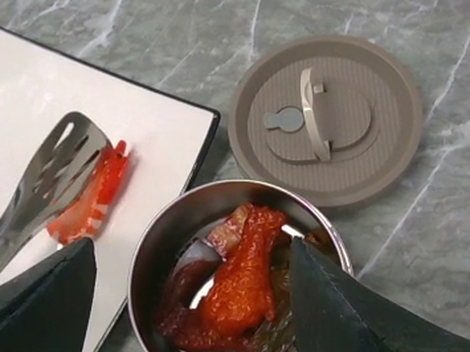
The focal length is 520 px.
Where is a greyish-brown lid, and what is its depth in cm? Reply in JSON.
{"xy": [325, 115], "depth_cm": 31.2}
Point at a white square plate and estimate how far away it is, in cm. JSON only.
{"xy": [7, 89], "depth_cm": 37.0}
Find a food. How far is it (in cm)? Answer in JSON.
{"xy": [84, 219], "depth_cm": 32.0}
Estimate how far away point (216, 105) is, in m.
0.351
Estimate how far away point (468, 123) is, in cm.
31.1
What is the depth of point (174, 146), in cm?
32.4
